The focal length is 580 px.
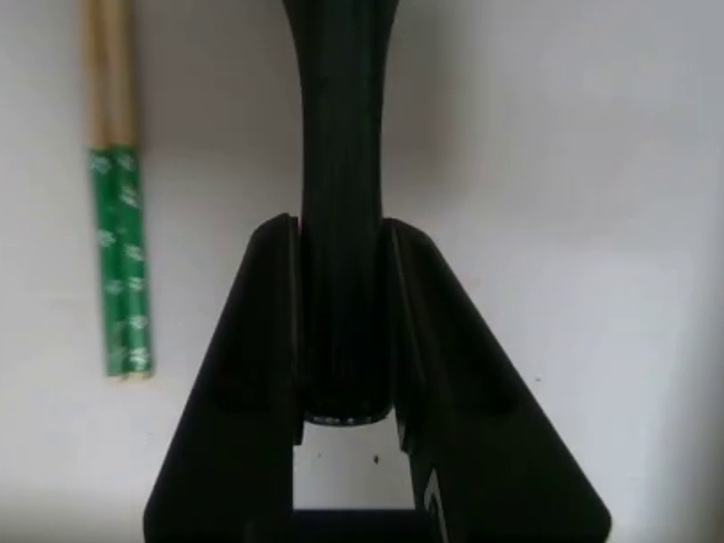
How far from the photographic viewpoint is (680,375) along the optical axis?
0.198 m

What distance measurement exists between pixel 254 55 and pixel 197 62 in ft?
0.053

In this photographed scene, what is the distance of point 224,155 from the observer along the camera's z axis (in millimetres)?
163

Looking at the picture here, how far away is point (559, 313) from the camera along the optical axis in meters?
0.188

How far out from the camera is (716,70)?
0.174 m

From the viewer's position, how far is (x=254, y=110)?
16.1 centimetres

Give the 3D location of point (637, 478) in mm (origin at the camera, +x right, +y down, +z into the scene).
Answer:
(92, 69, 208)

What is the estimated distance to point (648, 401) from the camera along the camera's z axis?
7.86 inches

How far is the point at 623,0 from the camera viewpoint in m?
0.167

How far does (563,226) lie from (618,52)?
5.1 centimetres

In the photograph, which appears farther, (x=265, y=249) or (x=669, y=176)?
(x=669, y=176)

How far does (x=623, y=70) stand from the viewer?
6.75 inches

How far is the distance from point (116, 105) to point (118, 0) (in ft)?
0.091

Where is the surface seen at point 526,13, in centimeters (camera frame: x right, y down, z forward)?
(4.5, -7.2, 16.5)

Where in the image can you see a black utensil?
(343, 94)

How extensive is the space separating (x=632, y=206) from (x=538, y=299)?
0.039 m

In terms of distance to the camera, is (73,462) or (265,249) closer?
(265,249)
